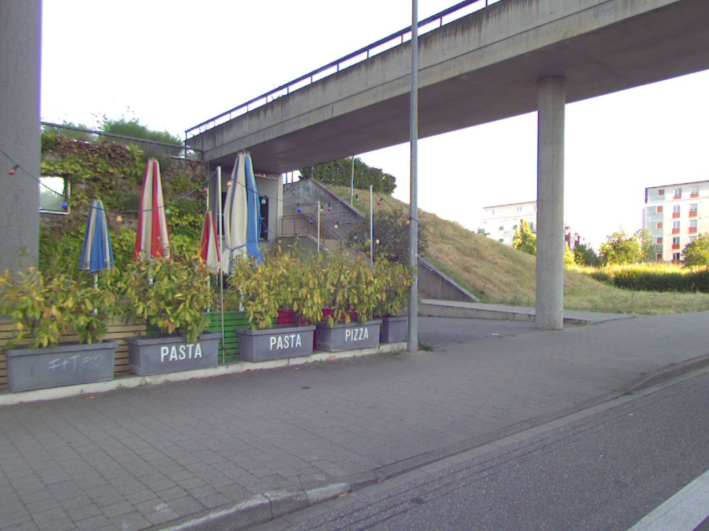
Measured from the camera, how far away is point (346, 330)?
823 centimetres

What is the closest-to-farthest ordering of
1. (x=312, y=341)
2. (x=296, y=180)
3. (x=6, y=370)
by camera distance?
(x=6, y=370) < (x=312, y=341) < (x=296, y=180)

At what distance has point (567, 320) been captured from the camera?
13727 mm

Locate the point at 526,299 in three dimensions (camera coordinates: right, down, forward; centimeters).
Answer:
(639, 122, 2030)

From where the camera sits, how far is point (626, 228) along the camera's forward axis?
7058 centimetres

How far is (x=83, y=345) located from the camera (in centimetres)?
592

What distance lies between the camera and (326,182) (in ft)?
92.6

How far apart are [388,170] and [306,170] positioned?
5.70 meters

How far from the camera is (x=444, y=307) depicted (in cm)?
1680

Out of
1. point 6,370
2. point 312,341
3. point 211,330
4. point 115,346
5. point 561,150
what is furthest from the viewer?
point 561,150

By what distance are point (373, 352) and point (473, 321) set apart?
6.00 meters

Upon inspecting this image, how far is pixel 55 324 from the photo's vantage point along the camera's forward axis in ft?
18.6

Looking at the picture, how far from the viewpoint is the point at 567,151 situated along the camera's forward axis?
1246 centimetres

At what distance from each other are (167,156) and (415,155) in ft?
45.9

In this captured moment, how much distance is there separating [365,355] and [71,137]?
18634 millimetres

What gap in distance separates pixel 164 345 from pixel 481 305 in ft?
40.9

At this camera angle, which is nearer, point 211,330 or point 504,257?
point 211,330

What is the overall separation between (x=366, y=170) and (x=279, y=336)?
23.7 metres

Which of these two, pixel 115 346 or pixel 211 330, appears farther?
pixel 211 330

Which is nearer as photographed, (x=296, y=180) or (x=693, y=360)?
(x=693, y=360)

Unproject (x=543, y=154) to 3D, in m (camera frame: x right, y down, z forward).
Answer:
(4.28, -2.41, 12.43)

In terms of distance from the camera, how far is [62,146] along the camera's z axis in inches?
722

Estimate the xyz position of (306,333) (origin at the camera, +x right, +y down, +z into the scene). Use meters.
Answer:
(-0.67, 0.92, 7.76)
